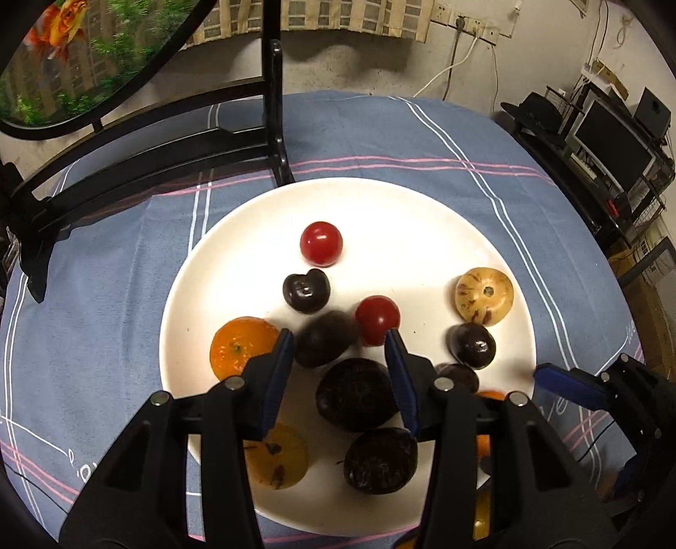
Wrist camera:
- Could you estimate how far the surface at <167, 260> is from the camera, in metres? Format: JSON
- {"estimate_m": 0.190}
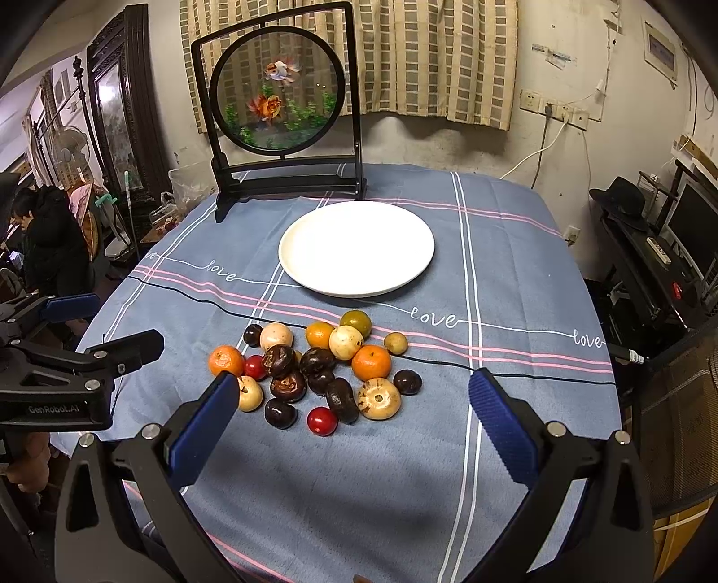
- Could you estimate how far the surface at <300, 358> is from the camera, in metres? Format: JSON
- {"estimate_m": 0.326}
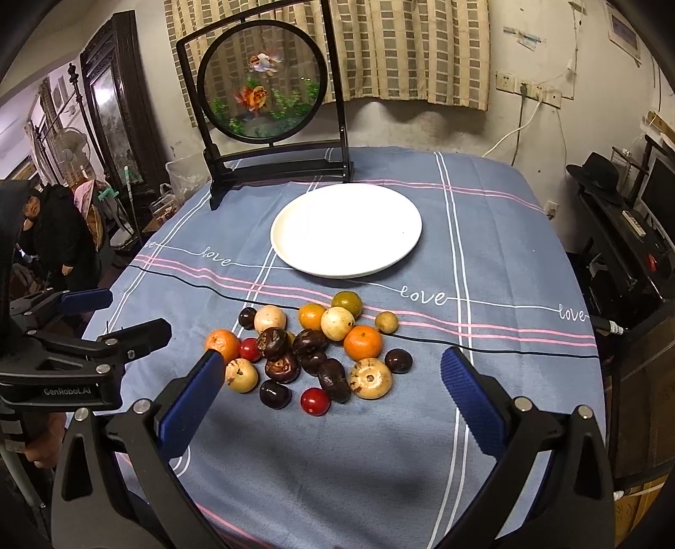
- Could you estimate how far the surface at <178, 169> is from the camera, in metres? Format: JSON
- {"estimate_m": 1.050}
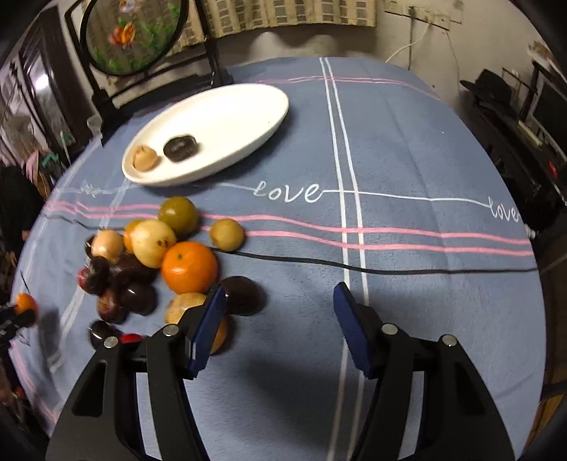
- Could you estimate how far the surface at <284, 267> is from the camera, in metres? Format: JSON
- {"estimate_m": 0.162}
